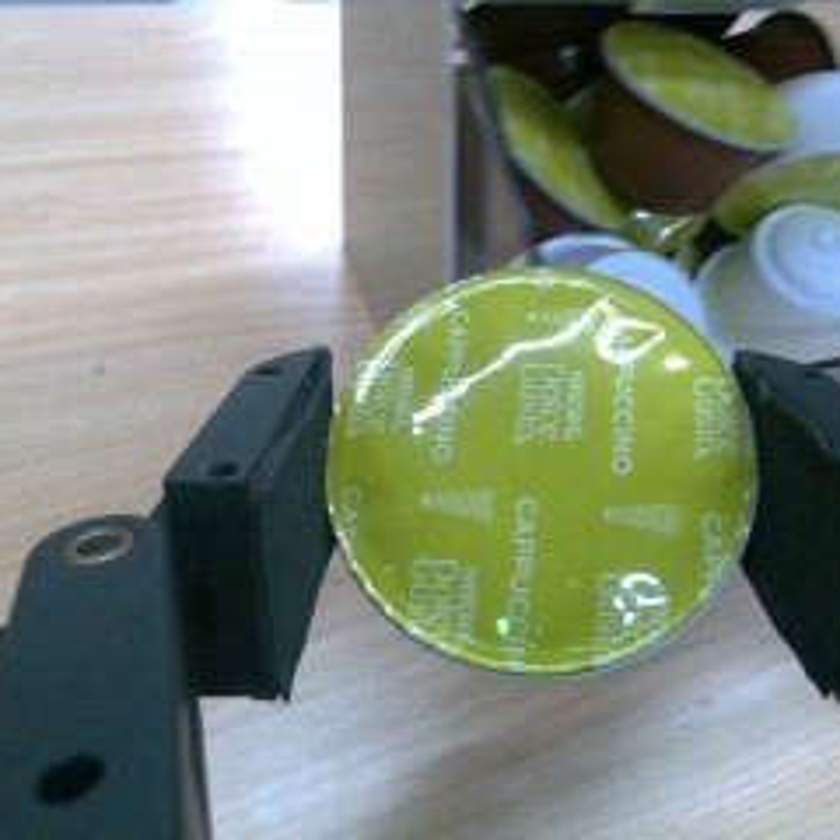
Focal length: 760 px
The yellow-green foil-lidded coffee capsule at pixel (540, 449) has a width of 5 centimetres.
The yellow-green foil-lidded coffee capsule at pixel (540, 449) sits 9 centimetres from the camera.
